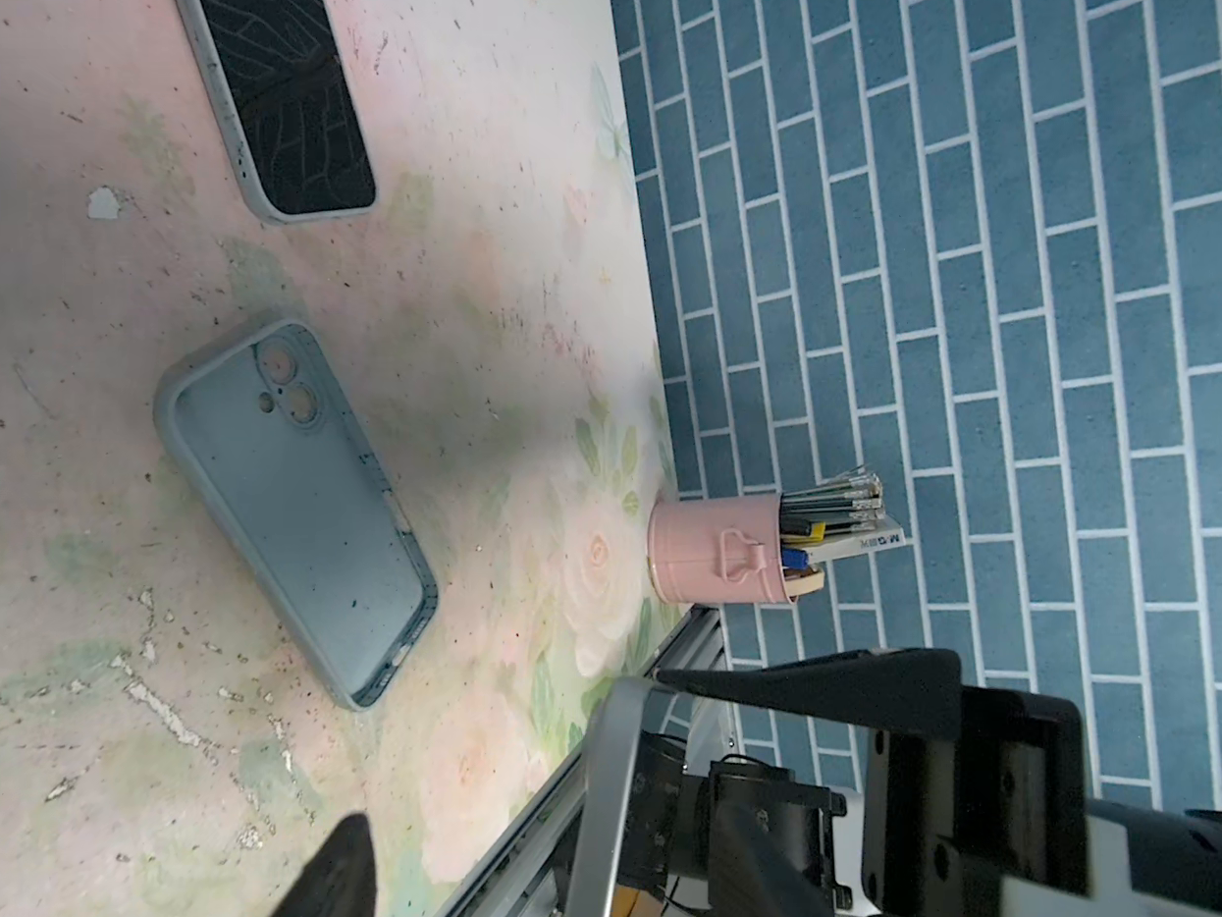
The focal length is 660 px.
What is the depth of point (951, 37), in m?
0.58
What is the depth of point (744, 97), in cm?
67.8
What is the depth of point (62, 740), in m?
0.20
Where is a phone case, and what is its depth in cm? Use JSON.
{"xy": [262, 432], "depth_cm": 26.3}
